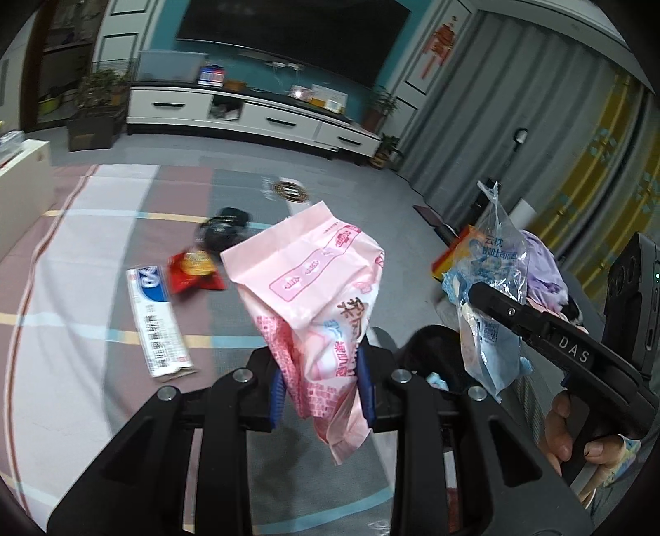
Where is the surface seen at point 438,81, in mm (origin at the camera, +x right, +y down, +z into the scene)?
(1208, -1896, 1895)

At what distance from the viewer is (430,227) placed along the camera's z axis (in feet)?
6.133

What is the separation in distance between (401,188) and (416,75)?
47.59 inches

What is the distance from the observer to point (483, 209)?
1567 mm

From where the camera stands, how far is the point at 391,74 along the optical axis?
70.36 inches

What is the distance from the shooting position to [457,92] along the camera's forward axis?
1809 mm

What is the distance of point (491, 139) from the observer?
1.611m

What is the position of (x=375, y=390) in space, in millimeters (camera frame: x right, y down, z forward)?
(17, 40, 73)

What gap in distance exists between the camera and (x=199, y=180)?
43.0cm

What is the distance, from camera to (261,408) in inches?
2.60

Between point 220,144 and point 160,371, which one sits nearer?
point 160,371

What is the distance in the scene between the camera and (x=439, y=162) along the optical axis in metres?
2.136

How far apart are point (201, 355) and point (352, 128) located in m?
2.073

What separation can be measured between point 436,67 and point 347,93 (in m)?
1.058

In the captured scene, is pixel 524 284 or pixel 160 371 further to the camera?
pixel 160 371

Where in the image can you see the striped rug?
(83, 256)

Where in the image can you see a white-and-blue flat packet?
(159,326)

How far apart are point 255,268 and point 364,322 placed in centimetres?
4.8

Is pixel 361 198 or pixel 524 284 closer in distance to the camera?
pixel 524 284

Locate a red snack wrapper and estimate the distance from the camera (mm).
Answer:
(194,274), 259 mm

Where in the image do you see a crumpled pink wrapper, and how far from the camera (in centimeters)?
[314, 305], 9.0 centimeters
